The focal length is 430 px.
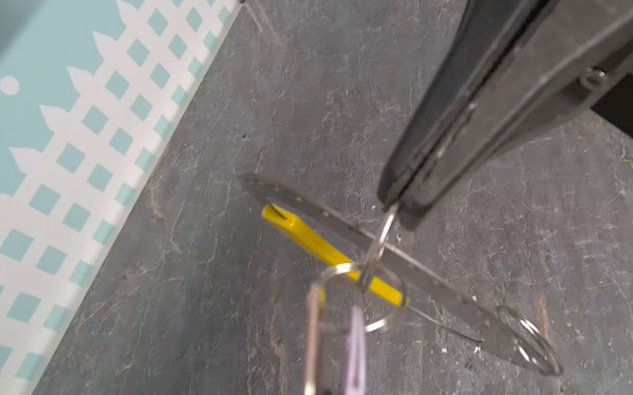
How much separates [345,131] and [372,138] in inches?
1.54

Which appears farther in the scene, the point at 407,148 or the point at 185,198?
the point at 185,198

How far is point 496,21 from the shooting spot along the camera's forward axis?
0.08 m

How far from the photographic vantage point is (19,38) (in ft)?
1.69

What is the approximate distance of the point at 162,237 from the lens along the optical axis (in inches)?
22.94

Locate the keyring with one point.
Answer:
[367, 280]

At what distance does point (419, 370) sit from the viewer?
390 millimetres

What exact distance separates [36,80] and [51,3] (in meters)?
0.09

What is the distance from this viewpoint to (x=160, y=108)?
700 millimetres

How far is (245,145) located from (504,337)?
0.40 m

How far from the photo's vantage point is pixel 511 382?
0.36 metres

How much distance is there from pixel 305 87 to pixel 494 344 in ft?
1.31

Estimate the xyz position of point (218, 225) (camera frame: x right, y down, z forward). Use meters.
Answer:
(-0.124, 0.031, 0.555)

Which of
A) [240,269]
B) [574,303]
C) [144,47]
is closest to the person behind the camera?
[574,303]

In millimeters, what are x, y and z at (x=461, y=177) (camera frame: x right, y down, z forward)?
(28, -4, 80)

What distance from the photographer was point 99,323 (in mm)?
558

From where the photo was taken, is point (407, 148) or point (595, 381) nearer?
point (407, 148)

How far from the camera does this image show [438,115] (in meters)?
0.08
